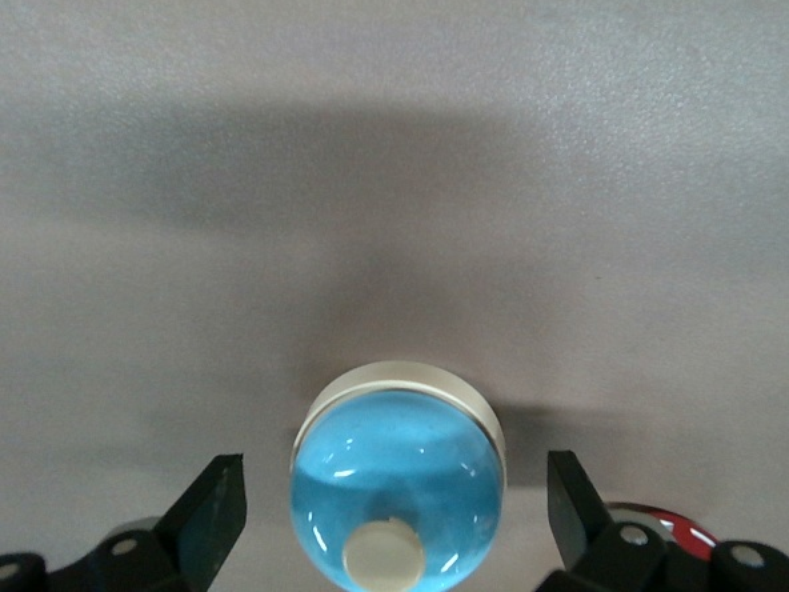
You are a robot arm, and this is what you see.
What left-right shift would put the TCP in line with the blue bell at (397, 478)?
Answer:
0.1 in right
